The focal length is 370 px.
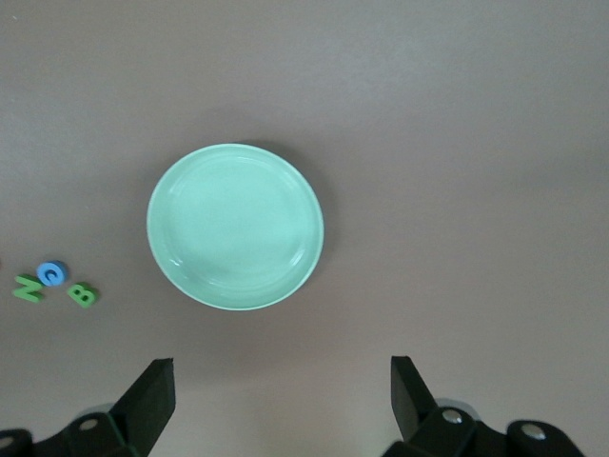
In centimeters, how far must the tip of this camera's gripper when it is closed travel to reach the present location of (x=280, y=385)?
38.7

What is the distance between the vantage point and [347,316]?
1.583 feet

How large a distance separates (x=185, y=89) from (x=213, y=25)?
0.07 meters

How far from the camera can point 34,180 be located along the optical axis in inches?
16.61

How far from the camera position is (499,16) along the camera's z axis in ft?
1.23

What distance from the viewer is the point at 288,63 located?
0.39m

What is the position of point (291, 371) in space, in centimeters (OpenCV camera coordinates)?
(-2.1, 19.6, 50.9)

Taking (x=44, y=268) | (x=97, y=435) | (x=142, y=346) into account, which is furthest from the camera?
(x=142, y=346)

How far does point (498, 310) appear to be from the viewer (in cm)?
48.3

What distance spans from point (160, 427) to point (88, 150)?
0.38 metres

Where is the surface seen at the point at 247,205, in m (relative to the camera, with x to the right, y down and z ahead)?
(-0.069, -0.029, 0.431)

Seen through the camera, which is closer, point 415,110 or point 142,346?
point 415,110

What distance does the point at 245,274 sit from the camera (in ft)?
1.50

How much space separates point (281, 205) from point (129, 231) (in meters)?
0.19

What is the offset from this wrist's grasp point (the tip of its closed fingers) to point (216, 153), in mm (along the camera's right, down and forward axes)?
(-87, -143, 237)

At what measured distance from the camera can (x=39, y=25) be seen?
37.4cm

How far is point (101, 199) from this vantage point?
43.0cm

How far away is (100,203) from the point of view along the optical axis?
1.415 feet

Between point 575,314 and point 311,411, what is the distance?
385 mm

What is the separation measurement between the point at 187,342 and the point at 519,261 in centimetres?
44.2

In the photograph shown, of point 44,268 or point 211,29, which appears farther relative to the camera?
point 44,268

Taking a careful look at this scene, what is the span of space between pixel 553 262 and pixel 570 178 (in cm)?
10.7

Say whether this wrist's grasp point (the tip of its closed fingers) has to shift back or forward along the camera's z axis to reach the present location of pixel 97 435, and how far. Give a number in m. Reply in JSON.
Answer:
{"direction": "back", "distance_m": 0.065}

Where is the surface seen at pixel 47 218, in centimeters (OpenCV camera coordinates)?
(-31.1, -1.4, 43.6)

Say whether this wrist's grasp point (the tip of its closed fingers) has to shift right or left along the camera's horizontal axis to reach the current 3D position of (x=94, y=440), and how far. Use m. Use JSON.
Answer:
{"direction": "left", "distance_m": 0.045}

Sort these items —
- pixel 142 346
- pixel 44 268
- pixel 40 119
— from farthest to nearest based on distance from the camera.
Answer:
pixel 142 346 > pixel 44 268 > pixel 40 119

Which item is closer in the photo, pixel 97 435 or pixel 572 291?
pixel 97 435
